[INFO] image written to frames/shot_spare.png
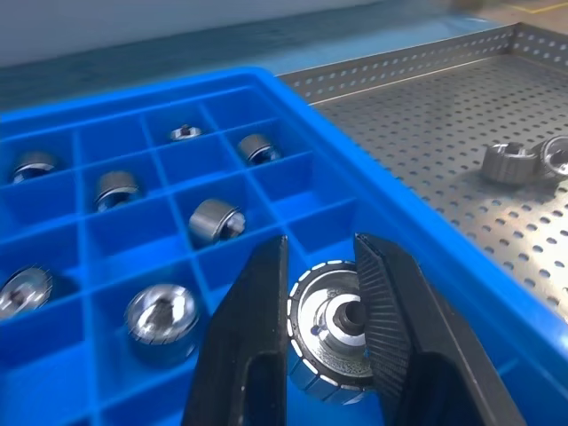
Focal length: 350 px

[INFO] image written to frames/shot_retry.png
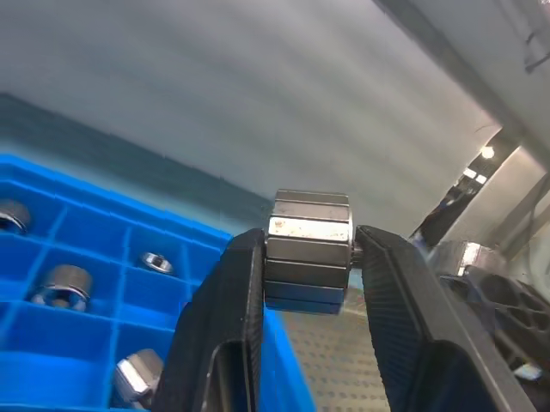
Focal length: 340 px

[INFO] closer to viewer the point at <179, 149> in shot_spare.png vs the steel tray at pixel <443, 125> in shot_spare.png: point at <179, 149> in shot_spare.png
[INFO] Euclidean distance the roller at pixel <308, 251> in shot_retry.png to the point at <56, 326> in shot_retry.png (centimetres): 17.3
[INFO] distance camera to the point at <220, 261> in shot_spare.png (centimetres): 18.4
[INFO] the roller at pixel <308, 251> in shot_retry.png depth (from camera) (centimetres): 8.8
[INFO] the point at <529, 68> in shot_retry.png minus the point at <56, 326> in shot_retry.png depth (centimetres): 57.3
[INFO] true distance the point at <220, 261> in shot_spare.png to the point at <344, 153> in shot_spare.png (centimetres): 9.7
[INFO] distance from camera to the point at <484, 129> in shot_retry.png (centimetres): 81.7
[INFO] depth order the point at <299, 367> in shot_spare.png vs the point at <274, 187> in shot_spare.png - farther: point at <274, 187> in shot_spare.png
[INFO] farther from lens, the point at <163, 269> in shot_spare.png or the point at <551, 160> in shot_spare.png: point at <551, 160> in shot_spare.png
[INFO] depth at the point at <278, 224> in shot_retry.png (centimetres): 9.1
